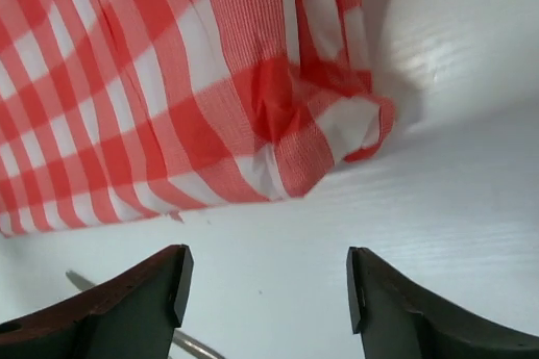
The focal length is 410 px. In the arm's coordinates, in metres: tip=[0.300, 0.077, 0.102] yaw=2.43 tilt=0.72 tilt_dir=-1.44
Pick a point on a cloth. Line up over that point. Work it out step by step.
Cloth: at (120, 122)
Going straight down, the gripper lands at: (364, 184)
Offset right in the image ≈ -0.165 m
Offset up in the image ≈ 0.016 m
Image right, in the arm's axes = (cos(yaw), sin(yaw)) = (cos(2.43), sin(2.43)) = (-0.757, 0.653)
Image up, in the arm's axes = (-sin(yaw), cos(yaw)) = (-0.653, -0.757)
Move = offset right · image right + offset up · image up = -0.165 · (-0.757, 0.653) + 0.016 · (-0.653, -0.757) = (0.114, -0.120) m
Goal = tip + move = (0.300, 0.077) + (0.114, -0.120) = (0.414, -0.043) m
Length of the move = √(0.114² + (-0.120)²) = 0.166 m
Lined up before moving (within 0.02 m)? 0.166 ≥ 0.02, so no
